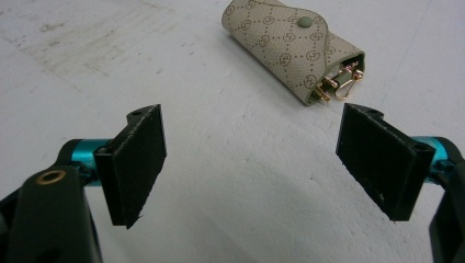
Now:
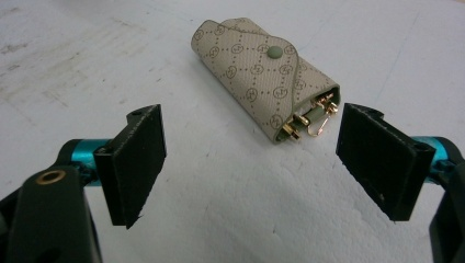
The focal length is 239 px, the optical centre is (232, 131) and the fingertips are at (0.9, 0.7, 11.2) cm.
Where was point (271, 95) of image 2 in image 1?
[305, 58]
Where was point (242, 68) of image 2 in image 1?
[275, 36]
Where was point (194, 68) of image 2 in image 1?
[223, 43]
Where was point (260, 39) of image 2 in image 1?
[290, 12]
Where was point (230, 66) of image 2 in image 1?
[263, 35]
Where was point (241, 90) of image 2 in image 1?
[275, 56]
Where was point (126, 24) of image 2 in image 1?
[155, 6]
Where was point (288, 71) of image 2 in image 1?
[319, 38]
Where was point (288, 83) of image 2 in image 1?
[320, 47]
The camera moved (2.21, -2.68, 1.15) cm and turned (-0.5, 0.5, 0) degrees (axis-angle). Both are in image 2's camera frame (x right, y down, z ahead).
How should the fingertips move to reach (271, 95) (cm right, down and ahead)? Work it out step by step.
Same point in image 1: (305, 58)
Lens distortion: small
With the camera's turn undone = (305, 58) rotated by (0.5, -0.5, 0) degrees = (303, 56)
Parallax in y = 56 - 95 = -39 px
Pixels from centre = 56 - 131 = -75 px
Depth = (focal length * move down - pixels from centre * move ahead) / parallax = (239 * (-2.68) - (-75) * 1.15) / (-39) = (-640.52 - (-86.25)) / (-39) = -554.27 / (-39) = 14.2 cm
Right of the camera = (x - centre x) * depth / focal length = (271 - 232) * 14.2 / 239 = 2.3 cm
Down from the camera = (y - centre y) * depth / focal length = (95 - 131) * 14.2 / 239 = -2.1 cm
Offset = (right, down, depth) - fingertips = (2.3, -2.1, 14.2) - (0.9, 0.7, 11.2) = (1.4, -2.8, 3.0) cm
Is that point where the fingertips would close? no
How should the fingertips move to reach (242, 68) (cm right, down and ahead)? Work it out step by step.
Same point in image 1: (275, 36)
Lens distortion: small
With the camera's turn undone = (275, 36) rotated by (0.5, -0.5, 0) degrees = (273, 34)
Parallax in y = 34 - 68 = -34 px
Pixels from centre = 34 - 131 = -97 px
Depth = (focal length * move down - pixels from centre * move ahead) / parallax = (239 * (-2.68) - (-97) * 1.15) / (-34) = (-640.52 - (-111.55)) / (-34) = -528.97 / (-34) = 15.6 cm
Right of the camera = (x - centre x) * depth / focal length = (242 - 232) * 15.6 / 239 = 0.7 cm
Down from the camera = (y - centre y) * depth / focal length = (68 - 131) * 15.6 / 239 = -4.1 cm
Offset = (right, down, depth) - fingertips = (0.7, -4.1, 15.6) - (0.9, 0.7, 11.2) = (-0.2, -4.8, 4.4) cm
Is that point where the fingertips would close? no
